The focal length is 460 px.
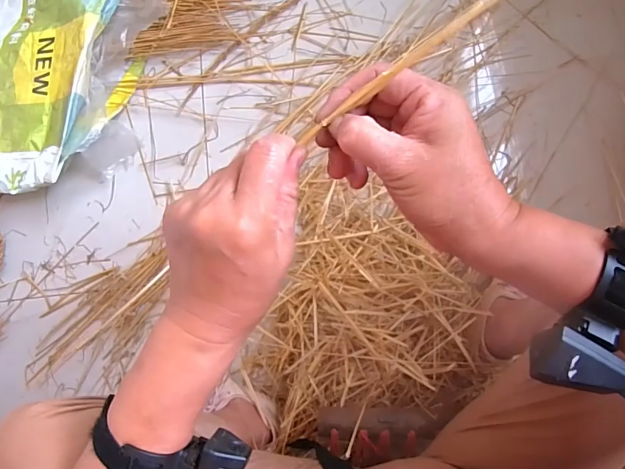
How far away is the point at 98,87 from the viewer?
2.136ft

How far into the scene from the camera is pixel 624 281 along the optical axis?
0.683ft

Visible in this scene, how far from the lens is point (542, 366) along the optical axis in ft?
0.734

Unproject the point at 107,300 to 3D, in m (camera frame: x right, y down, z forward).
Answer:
(-0.340, 0.103, 0.694)

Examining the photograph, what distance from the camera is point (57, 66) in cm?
63.5

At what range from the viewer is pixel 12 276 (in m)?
0.707

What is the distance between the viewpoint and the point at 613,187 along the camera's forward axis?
2.193 ft

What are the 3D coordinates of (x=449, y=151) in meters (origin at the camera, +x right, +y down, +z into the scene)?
(0.070, -0.044, 0.224)

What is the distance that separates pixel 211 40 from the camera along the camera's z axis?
0.695m

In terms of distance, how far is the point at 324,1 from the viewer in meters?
0.708

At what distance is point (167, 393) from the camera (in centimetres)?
24.6

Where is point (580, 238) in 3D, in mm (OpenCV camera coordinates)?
(150, -3, 221)

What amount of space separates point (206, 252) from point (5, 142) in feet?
2.054

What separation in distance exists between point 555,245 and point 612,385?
3.79 inches
